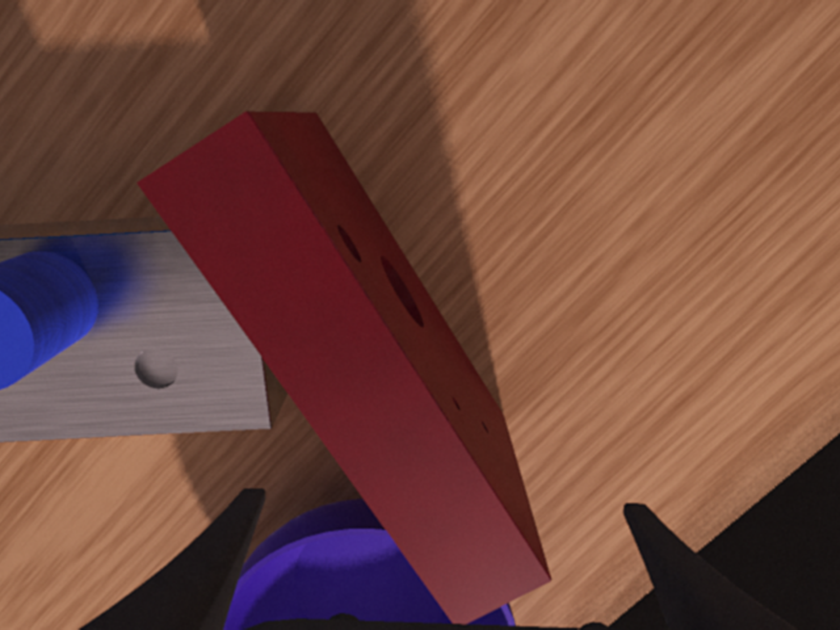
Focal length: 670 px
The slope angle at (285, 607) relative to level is 40 degrees.
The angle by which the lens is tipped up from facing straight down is 17 degrees.
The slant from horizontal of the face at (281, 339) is 0 degrees.
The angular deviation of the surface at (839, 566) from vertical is 0 degrees.
